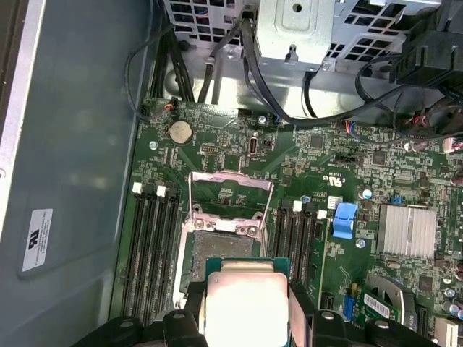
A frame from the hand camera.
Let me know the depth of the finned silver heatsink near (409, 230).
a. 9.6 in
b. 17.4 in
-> a.
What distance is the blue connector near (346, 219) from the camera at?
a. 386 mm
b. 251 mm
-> b.
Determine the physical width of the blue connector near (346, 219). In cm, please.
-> 1.7 cm.
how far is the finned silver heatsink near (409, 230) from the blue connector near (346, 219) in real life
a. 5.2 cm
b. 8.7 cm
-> a.
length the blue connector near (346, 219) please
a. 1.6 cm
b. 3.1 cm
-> b.
